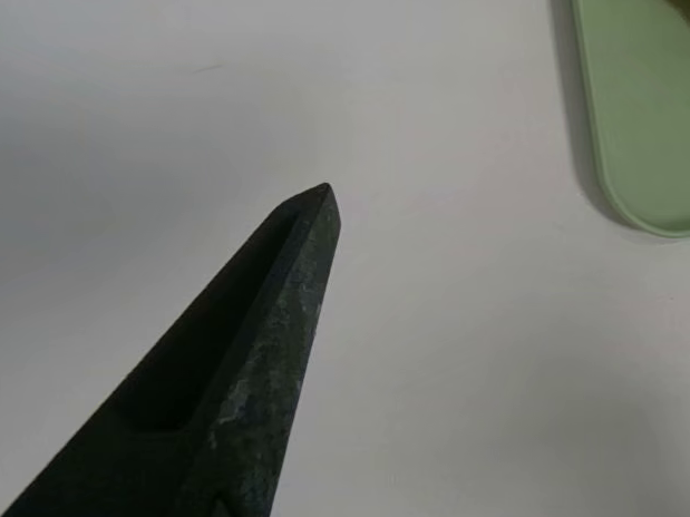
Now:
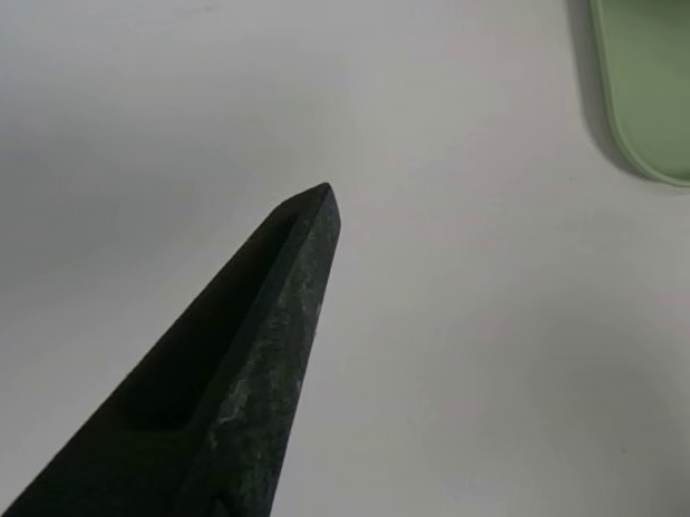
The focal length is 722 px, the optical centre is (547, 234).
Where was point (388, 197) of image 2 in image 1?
[386, 244]
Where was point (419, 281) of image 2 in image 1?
[415, 324]
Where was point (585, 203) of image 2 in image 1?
[576, 249]
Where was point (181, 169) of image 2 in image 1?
[189, 217]
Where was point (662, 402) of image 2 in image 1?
[649, 443]
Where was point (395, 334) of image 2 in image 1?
[391, 376]
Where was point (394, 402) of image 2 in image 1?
[388, 441]
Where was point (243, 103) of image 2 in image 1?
[250, 154]
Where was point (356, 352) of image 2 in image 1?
[353, 393]
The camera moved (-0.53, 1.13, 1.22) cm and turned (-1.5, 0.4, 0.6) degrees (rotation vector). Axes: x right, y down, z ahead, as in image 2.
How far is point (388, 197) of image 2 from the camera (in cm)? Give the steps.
Same point in image 1: (386, 244)
Lens distortion: small
Without the rotation = (386, 244) rotated by (1.5, -0.4, -0.6) degrees = (381, 227)
Shift in y = 227 − 197 = 30 px
Pixels from centre = 227 − 234 = -7 px
Depth = (focal length × move down − pixels from centre × move ahead) ÷ shift = (722 × 1.13 − (-7) × 1.22) ÷ 30 = (815.86 − (-8.54)) ÷ 30 = 824.4 ÷ 30 = 27.5 cm
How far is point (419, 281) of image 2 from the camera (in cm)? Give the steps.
Same point in image 1: (415, 324)
Lens distortion: small
Without the rotation = (415, 324) rotated by (1.5, -0.4, -0.6) degrees = (411, 306)
Shift in y = 306 − 281 = 25 px
Pixels from centre = 306 − 234 = 72 px
Depth = (focal length × move down − pixels from centre × move ahead) ÷ shift = (722 × 1.13 − 72 × 1.22) ÷ 25 = (815.86 − 87.84) ÷ 25 = 728.02 ÷ 25 = 29.1 cm
